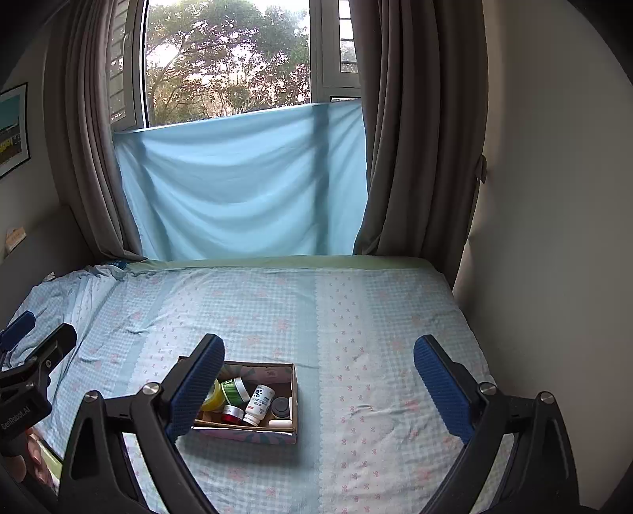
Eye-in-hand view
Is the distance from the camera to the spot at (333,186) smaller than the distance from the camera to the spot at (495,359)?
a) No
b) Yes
a
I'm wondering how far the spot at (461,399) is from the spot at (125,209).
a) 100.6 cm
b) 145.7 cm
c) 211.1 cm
b
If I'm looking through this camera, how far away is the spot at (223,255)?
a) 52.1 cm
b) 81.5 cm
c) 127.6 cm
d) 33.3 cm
c
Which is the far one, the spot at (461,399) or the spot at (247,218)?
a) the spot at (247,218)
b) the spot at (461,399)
a
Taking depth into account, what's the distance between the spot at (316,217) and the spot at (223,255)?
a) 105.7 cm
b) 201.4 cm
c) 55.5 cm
c
